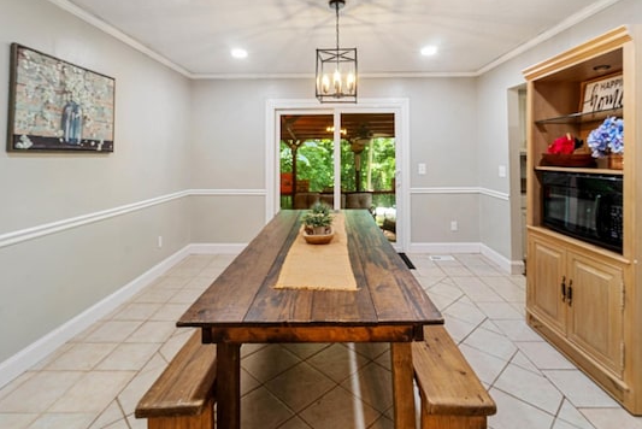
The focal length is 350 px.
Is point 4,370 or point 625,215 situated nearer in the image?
point 625,215

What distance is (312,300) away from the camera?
4.22ft

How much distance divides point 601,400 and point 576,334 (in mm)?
377

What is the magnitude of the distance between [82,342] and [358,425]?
6.59 feet

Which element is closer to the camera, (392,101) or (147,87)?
(147,87)

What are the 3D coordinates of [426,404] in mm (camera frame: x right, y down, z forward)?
(369, 657, 1244)

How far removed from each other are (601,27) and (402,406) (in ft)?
9.63

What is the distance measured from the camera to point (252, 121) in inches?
182

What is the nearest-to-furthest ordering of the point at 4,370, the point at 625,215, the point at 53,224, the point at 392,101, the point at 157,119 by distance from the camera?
the point at 625,215 < the point at 4,370 < the point at 53,224 < the point at 157,119 < the point at 392,101

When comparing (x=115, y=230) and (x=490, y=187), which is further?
(x=490, y=187)

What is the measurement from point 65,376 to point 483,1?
3.63 metres

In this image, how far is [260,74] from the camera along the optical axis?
14.6 ft

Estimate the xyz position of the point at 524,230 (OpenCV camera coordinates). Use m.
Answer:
(2.22, 0.17, 3.83)

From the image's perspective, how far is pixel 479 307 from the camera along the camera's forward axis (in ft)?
9.85

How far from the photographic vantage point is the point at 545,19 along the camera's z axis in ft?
9.16

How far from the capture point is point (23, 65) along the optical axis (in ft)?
6.79

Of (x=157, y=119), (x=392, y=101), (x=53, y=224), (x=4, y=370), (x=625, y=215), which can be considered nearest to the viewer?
(x=625, y=215)

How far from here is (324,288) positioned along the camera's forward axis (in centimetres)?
138

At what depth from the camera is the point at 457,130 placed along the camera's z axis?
4549mm

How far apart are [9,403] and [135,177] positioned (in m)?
2.01

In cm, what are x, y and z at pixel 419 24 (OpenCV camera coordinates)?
(82, -157, 286)

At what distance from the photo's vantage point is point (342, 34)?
3.07m

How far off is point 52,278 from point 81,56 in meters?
1.61
